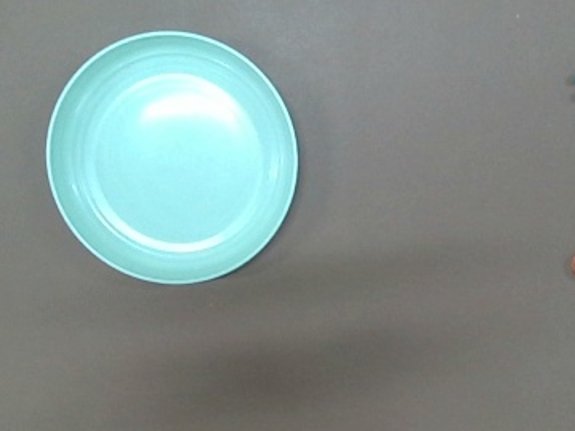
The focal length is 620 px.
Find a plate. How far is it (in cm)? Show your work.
Location: (172, 146)
Endpoints: (47, 157), (297, 157)
Size in the image = 297 - 47 = 250 px
Real size ≈ 19.5 cm
Depth = focal length * real size / size in the image = 620 * 19.5 / 250 = 48.4 cm
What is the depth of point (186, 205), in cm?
51.0
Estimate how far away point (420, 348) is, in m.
0.542
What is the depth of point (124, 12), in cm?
48.8
